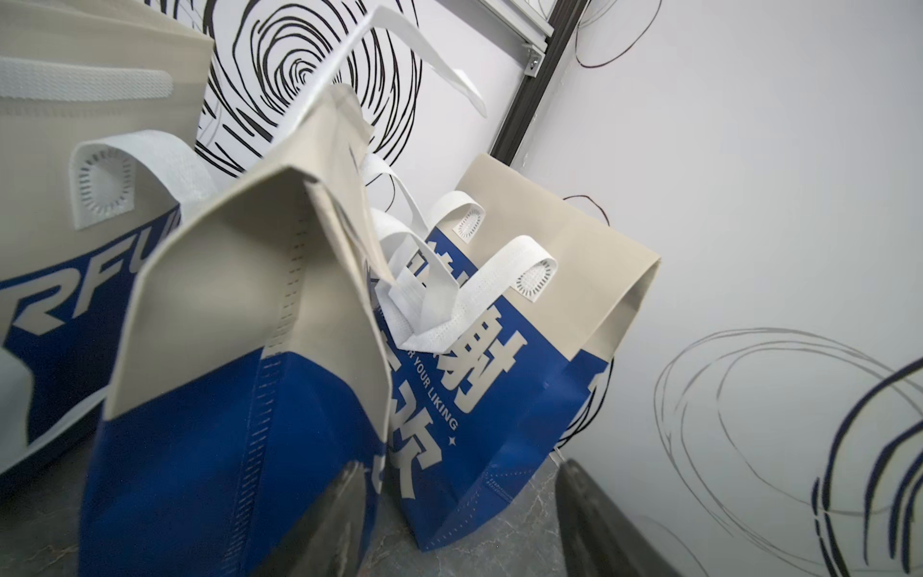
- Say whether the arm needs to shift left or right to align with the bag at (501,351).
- right
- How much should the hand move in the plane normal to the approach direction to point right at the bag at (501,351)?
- right: 1.2 in; down: 1.8 in
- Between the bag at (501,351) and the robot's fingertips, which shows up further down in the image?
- the robot's fingertips
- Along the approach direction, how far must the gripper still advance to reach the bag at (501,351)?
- approximately 4.6 in
